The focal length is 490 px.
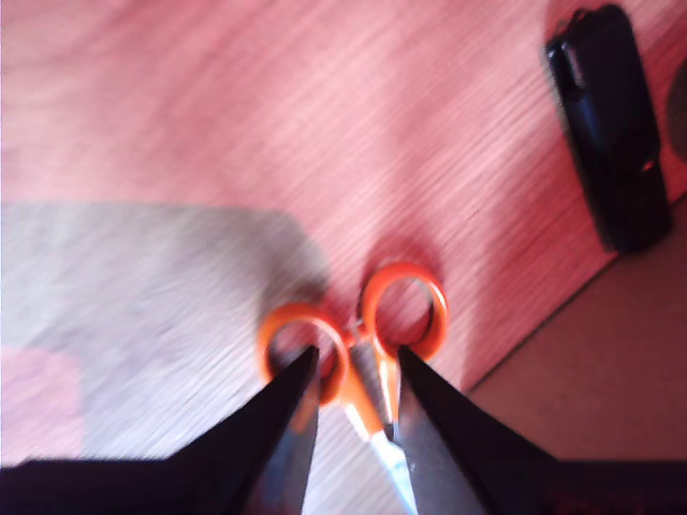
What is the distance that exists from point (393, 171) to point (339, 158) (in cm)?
1.5

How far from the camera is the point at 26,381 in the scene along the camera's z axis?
0.120m

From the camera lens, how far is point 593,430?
0.393 ft

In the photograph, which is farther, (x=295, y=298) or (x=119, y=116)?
(x=295, y=298)

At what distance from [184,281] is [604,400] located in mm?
110

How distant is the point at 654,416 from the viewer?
0.370 feet

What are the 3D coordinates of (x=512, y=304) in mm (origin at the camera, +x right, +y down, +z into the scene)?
(51, 15, 155)

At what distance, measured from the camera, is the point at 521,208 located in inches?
5.65

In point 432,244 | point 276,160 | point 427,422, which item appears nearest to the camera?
point 427,422

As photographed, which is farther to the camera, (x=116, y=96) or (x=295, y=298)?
(x=295, y=298)

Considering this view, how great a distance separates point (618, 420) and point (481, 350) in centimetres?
4.6

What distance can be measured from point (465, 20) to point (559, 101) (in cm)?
3.6

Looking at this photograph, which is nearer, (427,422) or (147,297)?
(427,422)

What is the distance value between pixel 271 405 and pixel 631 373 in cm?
9.1

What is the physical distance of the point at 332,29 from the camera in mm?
113

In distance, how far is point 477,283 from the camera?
5.84 inches

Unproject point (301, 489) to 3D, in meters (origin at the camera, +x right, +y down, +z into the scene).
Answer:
(-0.011, 0.051, 0.107)

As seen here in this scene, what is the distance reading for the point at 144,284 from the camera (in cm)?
12.0

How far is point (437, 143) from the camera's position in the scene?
13.0cm

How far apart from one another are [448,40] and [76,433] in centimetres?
13.9

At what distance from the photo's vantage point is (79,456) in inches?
5.14

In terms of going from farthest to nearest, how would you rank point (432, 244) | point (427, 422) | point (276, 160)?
point (432, 244) > point (276, 160) > point (427, 422)

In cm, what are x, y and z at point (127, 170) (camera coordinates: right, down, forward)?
(-5.0, -2.0, 11.1)
